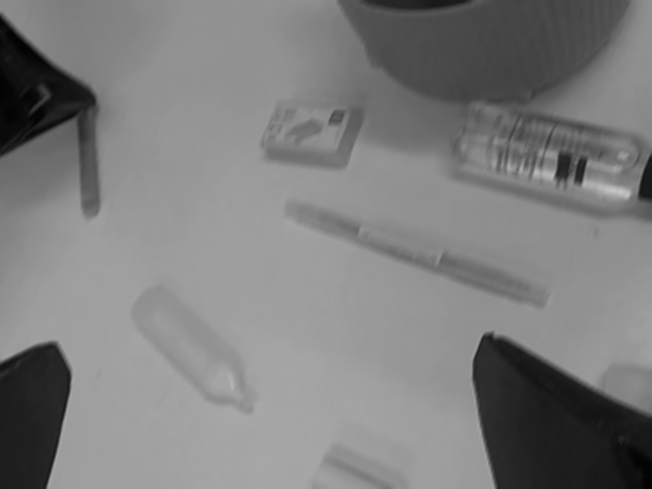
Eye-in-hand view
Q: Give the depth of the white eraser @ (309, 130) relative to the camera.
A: About 16.1 inches.
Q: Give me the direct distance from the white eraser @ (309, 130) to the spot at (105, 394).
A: About 7.7 inches.
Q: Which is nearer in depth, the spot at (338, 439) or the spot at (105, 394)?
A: The spot at (338, 439).
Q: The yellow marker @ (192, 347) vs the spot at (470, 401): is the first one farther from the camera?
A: Yes.
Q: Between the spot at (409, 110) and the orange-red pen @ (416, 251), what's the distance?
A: About 3.5 inches.
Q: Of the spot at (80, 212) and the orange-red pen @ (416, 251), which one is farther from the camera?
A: The spot at (80, 212).
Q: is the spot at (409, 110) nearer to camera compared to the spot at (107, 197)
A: Yes.
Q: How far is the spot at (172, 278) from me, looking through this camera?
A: About 16.8 inches.
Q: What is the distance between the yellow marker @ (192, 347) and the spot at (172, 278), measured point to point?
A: About 2.2 inches.
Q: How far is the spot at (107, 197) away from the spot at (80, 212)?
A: About 0.9 inches.
